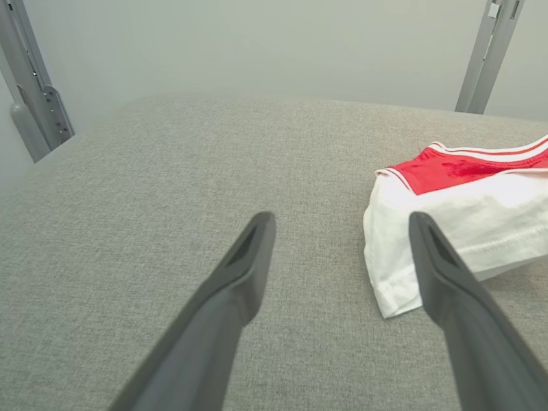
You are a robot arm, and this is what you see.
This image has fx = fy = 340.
> Can you tell how far the white sleeve located at x=474, y=229 is from the camera? (in cm) Reply in plain English.
It's roughly 19 centimetres from the lens.
> Give me the range from the camera to pixel x=289, y=112. (in cm) Reply in plain English.
Maybe 43 centimetres.
> Let me check the distance from the white sleeve located at x=474, y=229 to pixel x=184, y=209. (in cm) Reply in plain English.
That's roughly 21 centimetres.
> What depth does the camera see pixel x=184, y=209 at? (in cm) Reply in plain English.
It's about 28 centimetres away.
> distance from camera to pixel x=29, y=359? (in cm) Reply in plain English.
Depth: 20 centimetres.
> Straight-line distance, pixel x=234, y=178 to pixel x=516, y=351? (in cm) Reply in plain English.
Straight line: 27 centimetres.
> Relative to pixel x=516, y=351, how far back does pixel x=374, y=395 sit? (in cm) Reply in plain English.
Pixel x=374, y=395 is 11 centimetres farther back.
